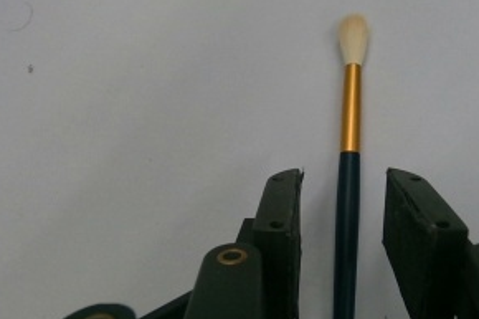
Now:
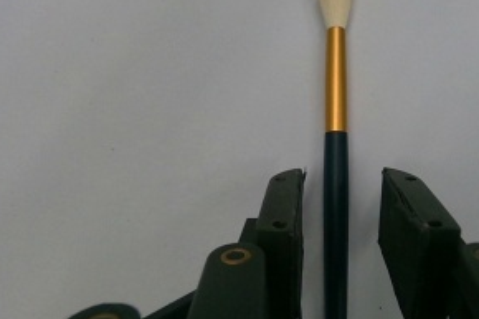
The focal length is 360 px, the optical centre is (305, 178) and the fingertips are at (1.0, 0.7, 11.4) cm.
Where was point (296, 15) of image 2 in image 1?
[319, 53]
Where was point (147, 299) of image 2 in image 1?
[146, 300]
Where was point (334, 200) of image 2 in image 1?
[346, 214]
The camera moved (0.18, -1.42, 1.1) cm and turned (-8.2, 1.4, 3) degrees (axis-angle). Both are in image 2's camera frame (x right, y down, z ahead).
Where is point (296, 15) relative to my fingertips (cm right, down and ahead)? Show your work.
Match in image 1: (319, 53)
Lens distortion: small
Corrected for the turn = (319, 53) rotated by (8.2, -1.4, -3) degrees = (302, -8)
Disparity in y = -8 - 15 = -23 px
Pixels from centre = -8 - 178 = -186 px
Depth = (focal length · move down - pixels from centre · move ahead) / disparity = (360 · (-1.42) - (-186) · 1.1) / (-23) = (-511.2 - (-204.6)) / (-23) = -306.6 / (-23) = 13.3 cm
Right of the camera = (x - centre x) · depth / focal length = (296 - 305) · 13.3 / 360 = -0.3 cm
Down from the camera = (y - centre y) · depth / focal length = (15 - 178) · 13.3 / 360 = -6.0 cm
From the fingertips = (right, down, depth) - fingertips = (-0.3, -6.0, 13.3) - (1.0, 0.7, 11.4) = (-1.3, -6.7, 1.9) cm
Would closing now pinch that exact spot? no
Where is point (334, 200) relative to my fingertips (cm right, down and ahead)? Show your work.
Match in image 1: (346, 214)
Lens distortion: small
Corrected for the turn = (346, 214) rotated by (8.2, -1.4, -3) degrees = (337, 160)
Disparity in y = 160 - 200 = -40 px
Pixels from centre = 160 - 178 = -18 px
Depth = (focal length · move down - pixels from centre · move ahead) / disparity = (360 · (-1.42) - (-18) · 1.1) / (-40) = (-511.2 - (-19.8)) / (-40) = -491.4 / (-40) = 12.3 cm
Right of the camera = (x - centre x) · depth / focal length = (334 - 305) · 12.3 / 360 = 1.0 cm
Down from the camera = (y - centre y) · depth / focal length = (200 - 178) · 12.3 / 360 = 0.8 cm
From the fingertips = (right, down, depth) - fingertips = (1.0, 0.8, 12.3) - (1.0, 0.7, 11.4) = (0.0, 0.1, 0.9) cm
Would closing now pinch that exact spot? maybe
